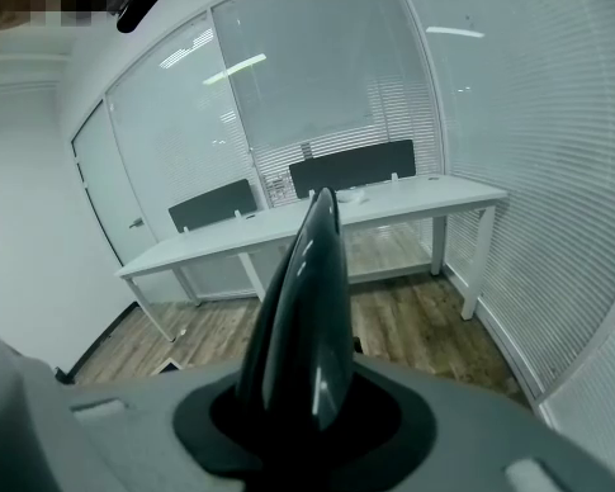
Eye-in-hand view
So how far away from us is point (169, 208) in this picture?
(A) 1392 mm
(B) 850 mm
(A)
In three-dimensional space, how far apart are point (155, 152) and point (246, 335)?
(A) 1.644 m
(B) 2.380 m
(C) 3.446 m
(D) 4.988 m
(A)
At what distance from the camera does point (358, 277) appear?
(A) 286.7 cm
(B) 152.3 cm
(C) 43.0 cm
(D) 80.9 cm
(B)
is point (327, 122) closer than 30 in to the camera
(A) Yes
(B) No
(B)
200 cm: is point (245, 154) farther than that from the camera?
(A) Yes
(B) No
(B)
